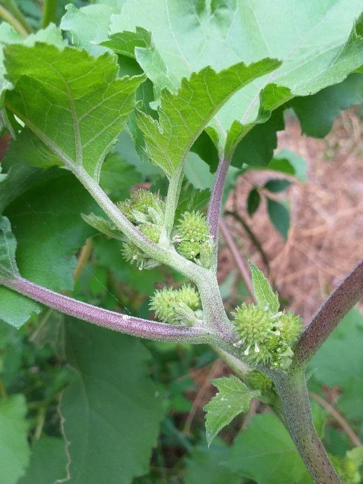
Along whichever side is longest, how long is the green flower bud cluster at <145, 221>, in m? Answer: 0.024
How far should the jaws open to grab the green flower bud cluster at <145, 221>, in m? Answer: 0.013
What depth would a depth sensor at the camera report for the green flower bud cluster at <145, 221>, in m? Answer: 0.212
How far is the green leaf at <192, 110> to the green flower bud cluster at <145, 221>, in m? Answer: 0.035
